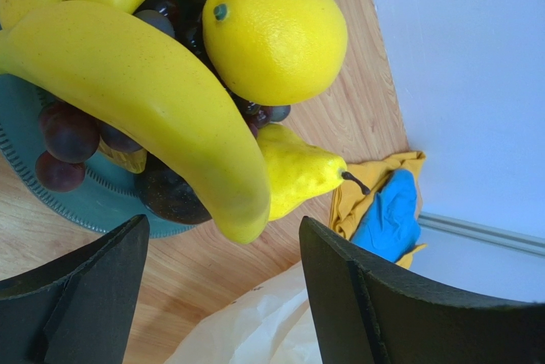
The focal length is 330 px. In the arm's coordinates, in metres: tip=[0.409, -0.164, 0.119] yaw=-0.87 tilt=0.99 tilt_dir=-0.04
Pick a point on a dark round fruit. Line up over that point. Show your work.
Dark round fruit: pixel (167, 195)
Spot straight below the gripper: (149, 201)
Error right in the picture ≈ 0.007 m
Error up in the picture ≈ 0.003 m
Picture right, in the arm's axes = (cos(yaw), sin(yaw)) = (cos(-0.87), sin(-0.87)) = (0.645, -0.764)
Picture up, in the arm's axes = (-sin(yaw), cos(yaw)) = (0.764, 0.645)
Move = error right × picture right + error up × picture up = 0.007 × (0.645, -0.764) + 0.003 × (0.764, 0.645) = (0.007, -0.003) m
New position = tip + move = (0.409, -0.164) + (0.007, -0.003) = (0.416, -0.167) m
Length of the move = √(0.007² + (-0.003)²) = 0.008 m
Already lined up (within 0.02 m)? 0.008 < 0.02, so yes
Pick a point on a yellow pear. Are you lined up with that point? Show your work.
Yellow pear: pixel (296, 169)
Spot straight below the gripper: (149, 201)
Error right in the picture ≈ 0.085 m
Error up in the picture ≈ 0.014 m
Picture right, in the arm's axes = (cos(yaw), sin(yaw)) = (cos(-0.87), sin(-0.87)) = (0.645, -0.764)
Picture up, in the arm's axes = (-sin(yaw), cos(yaw)) = (0.764, 0.645)
Move = error right × picture right + error up × picture up = 0.085 × (0.645, -0.764) + 0.014 × (0.764, 0.645) = (0.066, -0.056) m
New position = tip + move = (0.409, -0.164) + (0.066, -0.056) = (0.475, -0.220) m
Length of the move = √(0.066² + (-0.056)²) = 0.087 m
Lined up (within 0.02 m)? 0.087 ≥ 0.02, so no
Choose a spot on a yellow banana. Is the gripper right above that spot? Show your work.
Yellow banana: pixel (147, 97)
Spot straight below the gripper: (149, 201)
Error right in the picture ≈ -0.040 m
Error up in the picture ≈ 0.055 m
Picture right, in the arm's axes = (cos(yaw), sin(yaw)) = (cos(-0.87), sin(-0.87)) = (0.645, -0.764)
Picture up, in the arm's axes = (-sin(yaw), cos(yaw)) = (0.764, 0.645)
Move = error right × picture right + error up × picture up = -0.040 × (0.645, -0.764) + 0.055 × (0.764, 0.645) = (0.016, 0.066) m
New position = tip + move = (0.409, -0.164) + (0.016, 0.066) = (0.425, -0.098) m
Length of the move = √(0.016² + 0.066²) = 0.068 m
Lined up (within 0.02 m)? 0.068 ≥ 0.02, so no
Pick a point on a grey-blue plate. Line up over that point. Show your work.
Grey-blue plate: pixel (10, 128)
Spot straight below the gripper: (149, 201)
Error right in the picture ≈ -0.060 m
Error up in the picture ≈ 0.042 m
Picture right, in the arm's axes = (cos(yaw), sin(yaw)) = (cos(-0.87), sin(-0.87)) = (0.645, -0.764)
Picture up, in the arm's axes = (-sin(yaw), cos(yaw)) = (0.764, 0.645)
Move = error right × picture right + error up × picture up = -0.060 × (0.645, -0.764) + 0.042 × (0.764, 0.645) = (-0.007, 0.073) m
New position = tip + move = (0.409, -0.164) + (-0.007, 0.073) = (0.402, -0.091) m
Length of the move = √((-0.007)² + 0.073²) = 0.073 m
Already lined up (within 0.02 m)? 0.073 ≥ 0.02, so no
